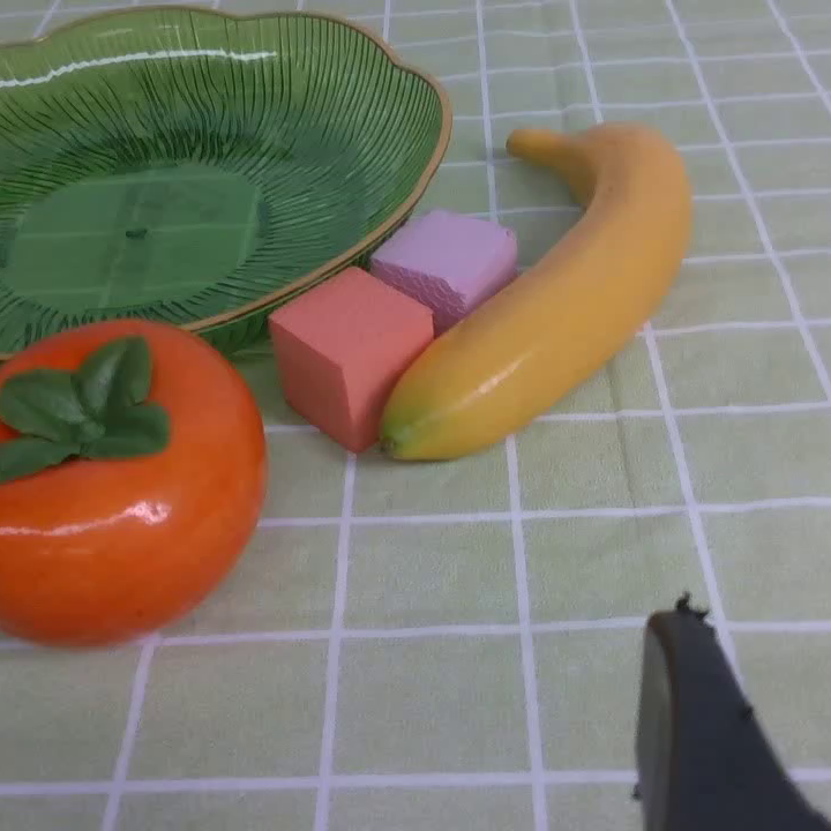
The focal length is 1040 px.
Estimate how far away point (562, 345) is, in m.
0.30
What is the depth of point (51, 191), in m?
0.43
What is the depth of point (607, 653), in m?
0.25
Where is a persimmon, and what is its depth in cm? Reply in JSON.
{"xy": [95, 484], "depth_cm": 23.2}
